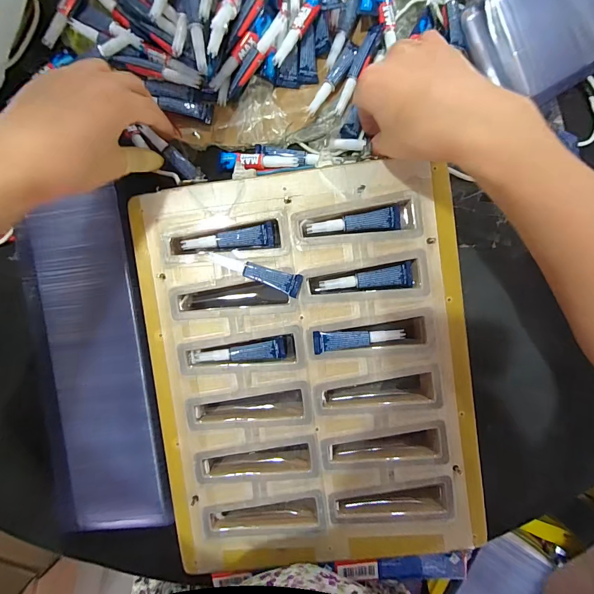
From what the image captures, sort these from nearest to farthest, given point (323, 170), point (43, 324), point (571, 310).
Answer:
point (571, 310)
point (323, 170)
point (43, 324)

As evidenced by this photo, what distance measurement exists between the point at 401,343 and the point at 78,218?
312 millimetres

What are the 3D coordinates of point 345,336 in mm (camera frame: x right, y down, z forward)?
(42, 34, 281)

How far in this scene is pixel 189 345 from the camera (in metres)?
0.29

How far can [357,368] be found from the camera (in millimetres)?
285

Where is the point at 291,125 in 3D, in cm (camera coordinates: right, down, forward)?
(-0.5, -16.1, 30.8)

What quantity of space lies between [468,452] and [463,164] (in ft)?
0.79

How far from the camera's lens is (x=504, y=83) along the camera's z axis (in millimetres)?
283

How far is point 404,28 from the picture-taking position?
0.30 m

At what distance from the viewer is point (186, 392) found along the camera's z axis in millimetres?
294

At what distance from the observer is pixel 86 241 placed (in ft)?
1.00

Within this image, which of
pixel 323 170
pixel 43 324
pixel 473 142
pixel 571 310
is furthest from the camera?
pixel 43 324

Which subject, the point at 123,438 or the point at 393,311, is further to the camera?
the point at 123,438

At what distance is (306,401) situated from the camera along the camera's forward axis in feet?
0.95

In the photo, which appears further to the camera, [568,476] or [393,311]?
[568,476]

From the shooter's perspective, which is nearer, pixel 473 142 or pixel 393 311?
pixel 473 142

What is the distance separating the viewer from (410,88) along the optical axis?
0.656 feet

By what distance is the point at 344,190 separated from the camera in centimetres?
27.8

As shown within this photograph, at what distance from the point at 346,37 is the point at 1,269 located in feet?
1.31

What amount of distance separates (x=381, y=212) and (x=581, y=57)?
0.21 m

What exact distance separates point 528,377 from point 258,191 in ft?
1.03

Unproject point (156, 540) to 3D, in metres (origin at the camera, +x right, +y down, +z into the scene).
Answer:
(-0.155, 0.268, 0.361)

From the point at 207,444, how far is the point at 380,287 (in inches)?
8.22
